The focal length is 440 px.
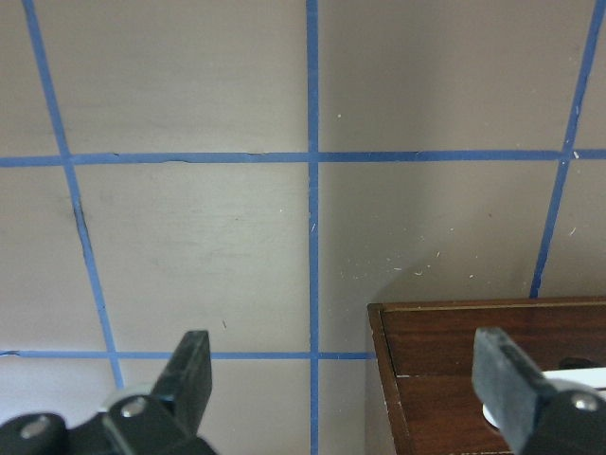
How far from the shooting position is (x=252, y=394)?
53.8cm

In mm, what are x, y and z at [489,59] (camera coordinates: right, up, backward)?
(156, 146, -386)

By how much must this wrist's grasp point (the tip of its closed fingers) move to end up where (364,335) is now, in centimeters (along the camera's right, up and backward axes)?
(4.9, -8.4, -34.3)

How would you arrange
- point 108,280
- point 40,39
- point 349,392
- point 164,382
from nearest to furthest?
1. point 164,382
2. point 40,39
3. point 108,280
4. point 349,392

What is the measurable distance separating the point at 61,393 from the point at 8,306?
0.13m

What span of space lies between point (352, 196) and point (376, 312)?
12.7 centimetres

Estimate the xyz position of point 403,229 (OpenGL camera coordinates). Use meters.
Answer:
(0.095, -0.003, -0.451)

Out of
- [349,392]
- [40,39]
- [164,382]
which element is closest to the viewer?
[164,382]

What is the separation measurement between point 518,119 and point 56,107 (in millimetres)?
425

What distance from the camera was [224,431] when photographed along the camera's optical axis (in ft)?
1.85

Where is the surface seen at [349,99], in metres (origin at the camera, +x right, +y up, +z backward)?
(0.036, 0.115, -0.400)

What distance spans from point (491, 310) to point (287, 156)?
0.27 metres

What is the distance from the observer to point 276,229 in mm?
452

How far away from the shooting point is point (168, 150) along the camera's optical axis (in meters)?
0.42

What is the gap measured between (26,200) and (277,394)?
13.75 inches

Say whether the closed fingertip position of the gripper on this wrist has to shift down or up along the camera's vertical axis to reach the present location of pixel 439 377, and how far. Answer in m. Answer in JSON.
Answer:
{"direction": "down", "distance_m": 0.105}

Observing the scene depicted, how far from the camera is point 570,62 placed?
1.268ft

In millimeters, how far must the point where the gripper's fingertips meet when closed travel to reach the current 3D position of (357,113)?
286

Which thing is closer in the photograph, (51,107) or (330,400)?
(51,107)

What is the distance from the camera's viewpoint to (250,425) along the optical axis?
1.829 ft

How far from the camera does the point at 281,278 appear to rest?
0.47m

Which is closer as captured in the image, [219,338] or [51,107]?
[51,107]

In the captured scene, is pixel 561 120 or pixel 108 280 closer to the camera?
pixel 561 120

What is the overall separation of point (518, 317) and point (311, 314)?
0.22 m

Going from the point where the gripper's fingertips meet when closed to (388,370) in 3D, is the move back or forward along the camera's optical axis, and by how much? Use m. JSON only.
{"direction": "forward", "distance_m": 0.227}

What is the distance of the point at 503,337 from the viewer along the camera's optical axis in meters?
0.13

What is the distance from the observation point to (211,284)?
1.569ft
